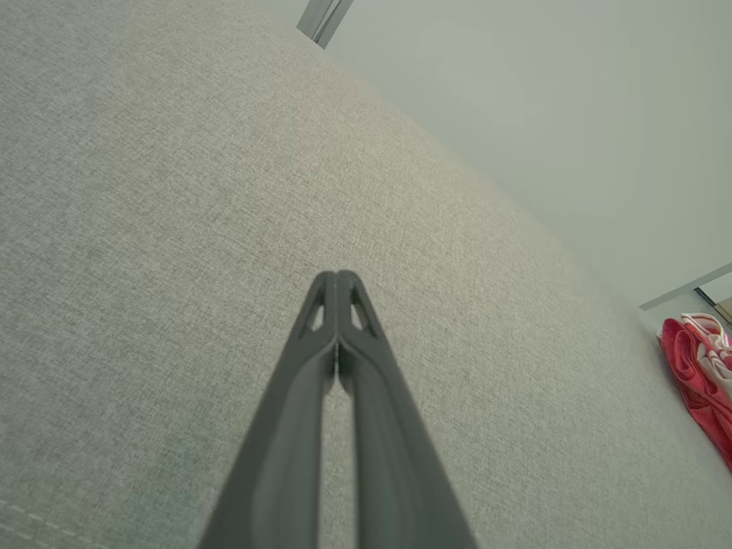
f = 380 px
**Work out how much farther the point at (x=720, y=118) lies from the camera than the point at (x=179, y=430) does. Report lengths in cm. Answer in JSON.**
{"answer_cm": 50.2}

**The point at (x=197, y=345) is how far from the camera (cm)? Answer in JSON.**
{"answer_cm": 15.6}

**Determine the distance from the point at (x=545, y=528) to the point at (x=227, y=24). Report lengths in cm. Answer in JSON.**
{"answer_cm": 41.8}

